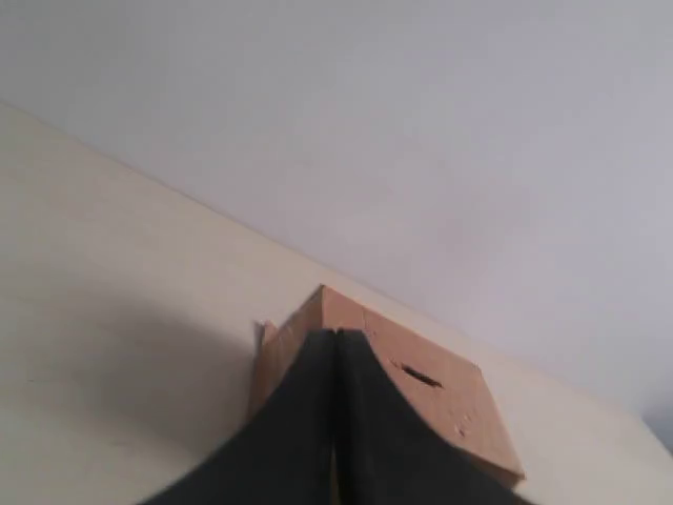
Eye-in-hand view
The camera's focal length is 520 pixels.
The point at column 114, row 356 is 0 millimetres above the tabletop.
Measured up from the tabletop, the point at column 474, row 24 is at 370 millimetres.
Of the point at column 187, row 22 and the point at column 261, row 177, the point at column 187, row 22 is higher.
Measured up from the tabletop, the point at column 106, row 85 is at 78 millimetres.
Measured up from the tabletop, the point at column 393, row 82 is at 265 millimetres.
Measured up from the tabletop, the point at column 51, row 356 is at 0 millimetres.
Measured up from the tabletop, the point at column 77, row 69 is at 78 millimetres.
